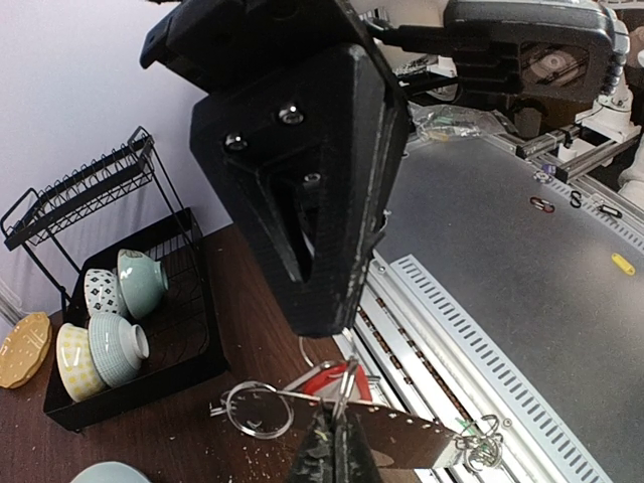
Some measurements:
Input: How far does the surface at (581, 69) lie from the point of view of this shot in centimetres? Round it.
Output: 7 centimetres
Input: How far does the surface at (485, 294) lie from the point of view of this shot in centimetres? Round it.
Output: 42 centimetres
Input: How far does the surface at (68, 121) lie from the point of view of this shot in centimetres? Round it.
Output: 46 centimetres
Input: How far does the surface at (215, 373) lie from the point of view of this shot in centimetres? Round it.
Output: 39 centimetres
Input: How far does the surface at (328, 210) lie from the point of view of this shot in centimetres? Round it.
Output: 9 centimetres
